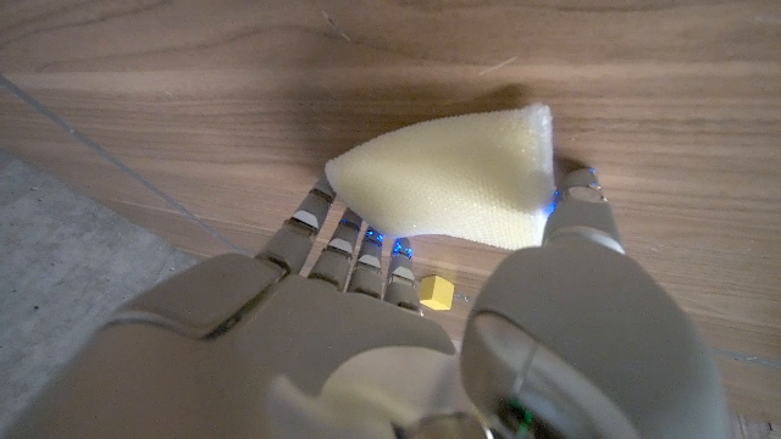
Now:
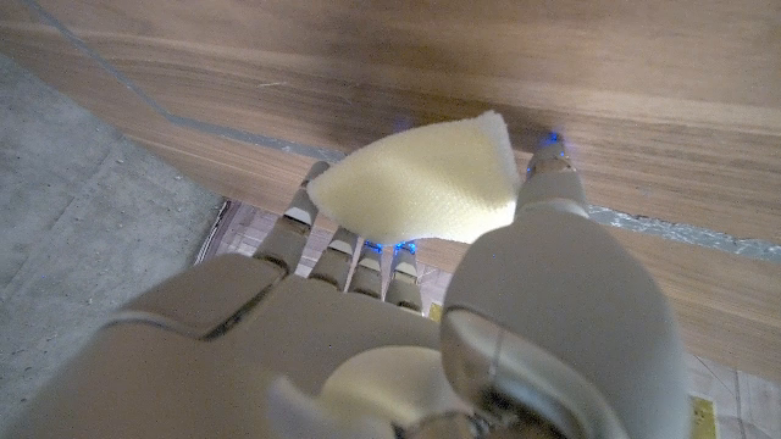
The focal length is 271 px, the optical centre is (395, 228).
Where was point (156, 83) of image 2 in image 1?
[242, 237]
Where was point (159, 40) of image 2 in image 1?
[262, 228]
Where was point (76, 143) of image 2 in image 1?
[145, 261]
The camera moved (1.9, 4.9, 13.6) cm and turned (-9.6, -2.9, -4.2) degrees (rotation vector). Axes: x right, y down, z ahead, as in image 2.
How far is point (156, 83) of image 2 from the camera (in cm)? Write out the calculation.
Match in image 1: (242, 237)
Lens distortion: small, but non-square pixels can throw off triangulation
Depth by eye ~ 22.8 cm
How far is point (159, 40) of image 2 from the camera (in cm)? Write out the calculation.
Match in image 1: (262, 228)
Lens distortion: small, but non-square pixels can throw off triangulation
Depth by eye ~ 17.5 cm
